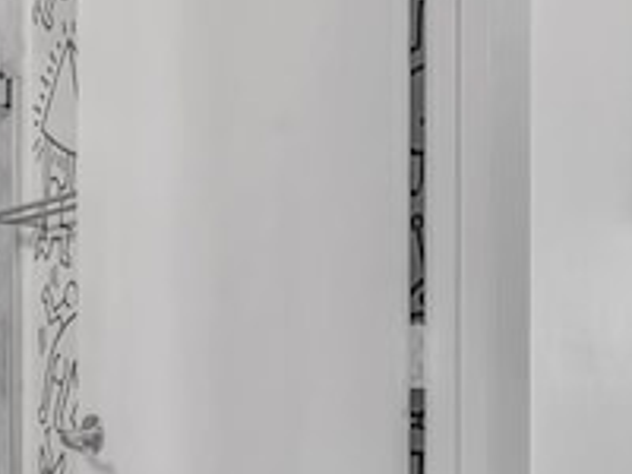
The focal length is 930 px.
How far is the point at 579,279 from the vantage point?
1.37 meters

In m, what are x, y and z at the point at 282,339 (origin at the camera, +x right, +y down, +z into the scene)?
(-0.04, 0.16, 1.44)

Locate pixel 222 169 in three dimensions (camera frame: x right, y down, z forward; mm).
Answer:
(-139, -107, 1563)

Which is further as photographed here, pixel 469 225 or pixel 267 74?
pixel 267 74

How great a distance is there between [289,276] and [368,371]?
21cm

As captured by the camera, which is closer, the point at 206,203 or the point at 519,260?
the point at 519,260

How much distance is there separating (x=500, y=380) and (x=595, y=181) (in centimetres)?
38

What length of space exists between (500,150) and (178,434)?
0.75m

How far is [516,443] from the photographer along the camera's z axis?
1.23m

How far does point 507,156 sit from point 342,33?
31 cm

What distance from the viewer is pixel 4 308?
3.01 m

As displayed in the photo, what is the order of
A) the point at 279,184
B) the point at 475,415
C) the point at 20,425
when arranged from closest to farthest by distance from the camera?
1. the point at 475,415
2. the point at 279,184
3. the point at 20,425

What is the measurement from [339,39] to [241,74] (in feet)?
0.70

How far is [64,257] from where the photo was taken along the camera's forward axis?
8.48 ft

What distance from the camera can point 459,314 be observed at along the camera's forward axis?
1.25m

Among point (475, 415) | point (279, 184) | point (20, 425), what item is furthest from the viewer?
point (20, 425)

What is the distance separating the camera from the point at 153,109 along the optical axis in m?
1.73

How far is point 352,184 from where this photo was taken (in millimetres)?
1357

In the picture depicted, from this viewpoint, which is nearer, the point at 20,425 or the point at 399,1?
the point at 399,1

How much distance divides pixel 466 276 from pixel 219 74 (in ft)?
1.88

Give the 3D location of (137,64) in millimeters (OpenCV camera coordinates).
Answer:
(-304, -304, 1777)

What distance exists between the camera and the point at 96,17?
191cm

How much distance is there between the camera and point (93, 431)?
6.02 ft
